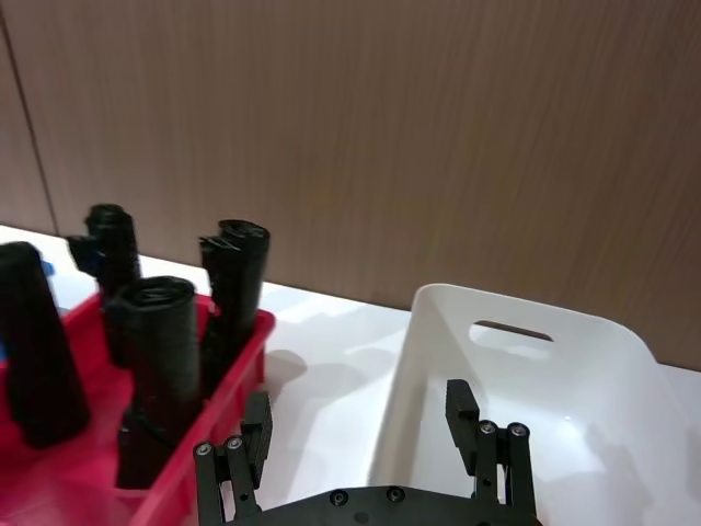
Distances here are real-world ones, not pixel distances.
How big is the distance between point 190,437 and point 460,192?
36.1cm

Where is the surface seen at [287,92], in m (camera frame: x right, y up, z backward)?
(-0.067, 0.189, -0.475)

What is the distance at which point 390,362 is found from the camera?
0.483m

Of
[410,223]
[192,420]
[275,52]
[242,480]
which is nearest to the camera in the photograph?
[242,480]

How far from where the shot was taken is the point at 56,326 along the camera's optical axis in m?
0.312

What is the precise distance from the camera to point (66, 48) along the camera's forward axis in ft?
1.660

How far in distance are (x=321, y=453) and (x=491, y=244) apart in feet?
0.972

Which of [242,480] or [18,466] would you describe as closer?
[242,480]

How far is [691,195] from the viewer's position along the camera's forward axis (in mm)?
426

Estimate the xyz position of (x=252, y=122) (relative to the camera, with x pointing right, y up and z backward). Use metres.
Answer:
(-0.112, 0.164, -0.499)

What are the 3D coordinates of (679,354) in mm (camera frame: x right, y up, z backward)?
(393, -108, -507)

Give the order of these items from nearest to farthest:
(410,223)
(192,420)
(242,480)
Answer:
(242,480)
(192,420)
(410,223)

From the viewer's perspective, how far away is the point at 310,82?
465 mm

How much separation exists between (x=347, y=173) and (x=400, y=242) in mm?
105

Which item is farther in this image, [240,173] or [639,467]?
[240,173]

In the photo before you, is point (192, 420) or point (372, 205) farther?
point (372, 205)

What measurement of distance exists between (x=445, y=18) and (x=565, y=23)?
0.108 metres

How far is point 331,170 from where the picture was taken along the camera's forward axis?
506mm

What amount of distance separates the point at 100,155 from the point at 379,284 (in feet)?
1.324

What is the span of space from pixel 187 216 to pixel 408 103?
323 millimetres

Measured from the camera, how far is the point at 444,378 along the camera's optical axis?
444 mm

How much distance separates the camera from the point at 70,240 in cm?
35.8

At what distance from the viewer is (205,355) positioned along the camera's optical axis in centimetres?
38.6
